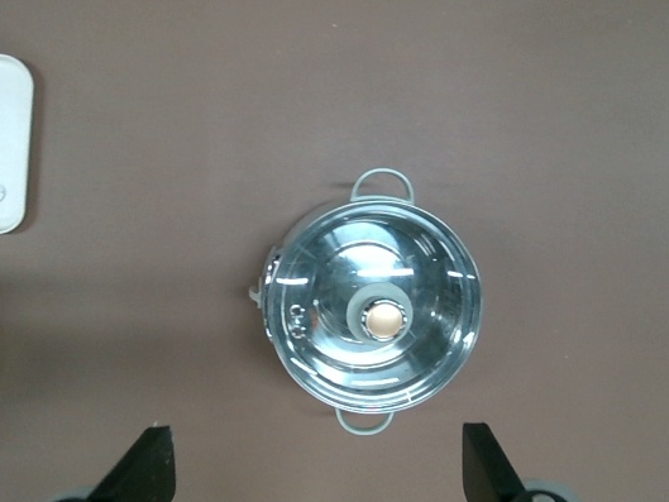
The z-distance from the camera to the spot at (414, 147) is 26.2 in.
The straight-line distance between the spot at (414, 147) and the spot at (482, 331) is 11.0 in.
In this image, the depth of the spot at (168, 125) is roughly 25.2 in.
From the spot at (262, 244) to the spot at (209, 434) it is 10.8 in.
The 3D distance between the spot at (619, 19) and the spot at (168, 125) comes to 25.0 in.
By my estimate, the spot at (262, 244) is 26.1 in from the camera.
The camera sees the spot at (482, 331) at a depth of 27.4 in.
